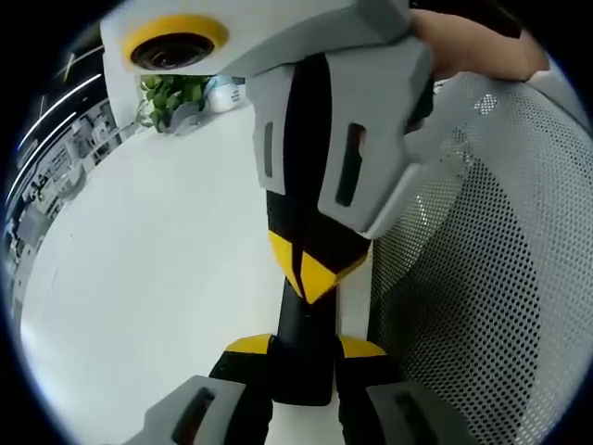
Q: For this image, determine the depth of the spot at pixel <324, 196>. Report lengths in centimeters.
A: roughly 7.1 cm
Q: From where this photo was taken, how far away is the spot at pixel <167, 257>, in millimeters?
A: roughly 166 mm
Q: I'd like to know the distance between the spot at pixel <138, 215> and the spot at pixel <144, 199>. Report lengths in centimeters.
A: roughly 3.9 cm
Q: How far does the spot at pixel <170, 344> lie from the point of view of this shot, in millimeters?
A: roughly 113 mm
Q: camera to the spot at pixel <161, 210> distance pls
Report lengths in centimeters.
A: roughly 21.1 cm
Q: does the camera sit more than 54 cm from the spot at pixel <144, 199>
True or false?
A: false
